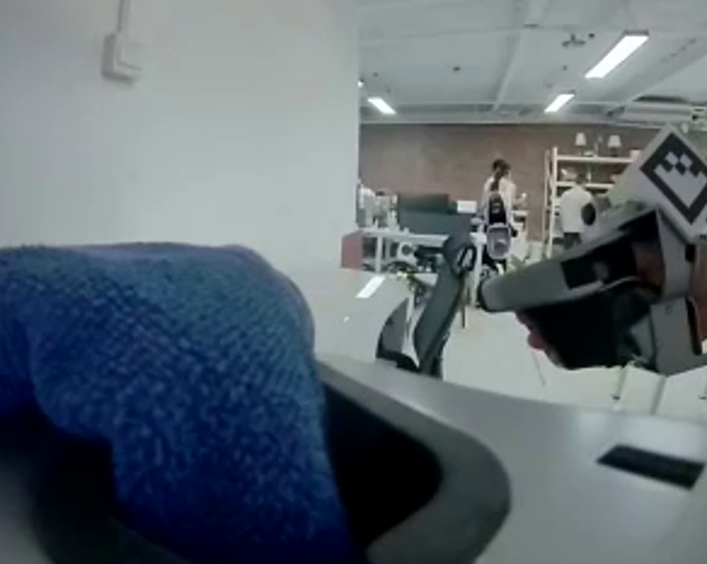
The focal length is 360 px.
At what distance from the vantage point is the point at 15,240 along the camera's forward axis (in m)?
0.438

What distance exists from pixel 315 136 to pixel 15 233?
1.368 meters

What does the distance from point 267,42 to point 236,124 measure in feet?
1.209

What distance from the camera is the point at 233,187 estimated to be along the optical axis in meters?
1.033

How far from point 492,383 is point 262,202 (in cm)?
211.3

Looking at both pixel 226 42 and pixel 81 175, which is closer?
pixel 81 175

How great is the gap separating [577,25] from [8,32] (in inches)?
144.58

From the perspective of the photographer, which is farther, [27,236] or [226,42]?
[226,42]

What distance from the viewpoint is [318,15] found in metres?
1.420

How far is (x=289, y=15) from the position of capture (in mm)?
1160

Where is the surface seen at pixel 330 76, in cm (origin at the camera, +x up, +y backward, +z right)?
(103.2, -166.1, -7.7)

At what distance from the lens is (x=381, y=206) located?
414.4 cm

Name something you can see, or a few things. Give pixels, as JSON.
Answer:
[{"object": "cloth", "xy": [165, 373]}]

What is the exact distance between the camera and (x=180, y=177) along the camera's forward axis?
0.799 meters

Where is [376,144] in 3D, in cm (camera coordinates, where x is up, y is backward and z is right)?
(172.7, -449.4, 34.6)

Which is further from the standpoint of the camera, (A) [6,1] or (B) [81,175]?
(B) [81,175]

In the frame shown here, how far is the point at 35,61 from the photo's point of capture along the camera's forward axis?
1.214 feet

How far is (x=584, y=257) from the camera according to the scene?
0.807ft
